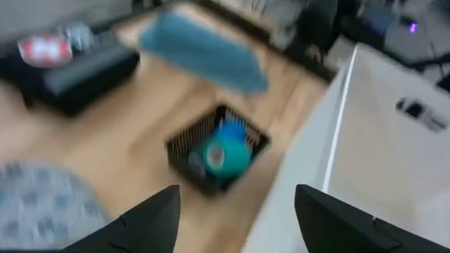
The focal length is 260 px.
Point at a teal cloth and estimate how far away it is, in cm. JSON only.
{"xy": [187, 45], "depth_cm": 54.3}
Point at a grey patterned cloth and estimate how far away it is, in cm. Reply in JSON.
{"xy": [36, 211], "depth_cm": 24.2}
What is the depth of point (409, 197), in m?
0.463
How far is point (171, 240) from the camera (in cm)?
9.1
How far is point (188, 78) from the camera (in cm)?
55.6
